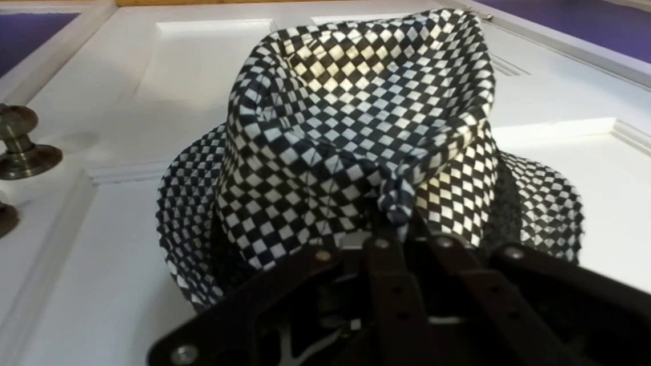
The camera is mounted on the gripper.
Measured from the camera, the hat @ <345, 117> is 0.22 metres away.
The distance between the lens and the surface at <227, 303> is 0.10 metres.
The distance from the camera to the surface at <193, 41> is 0.95 metres.
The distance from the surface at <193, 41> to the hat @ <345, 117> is 0.85 metres.
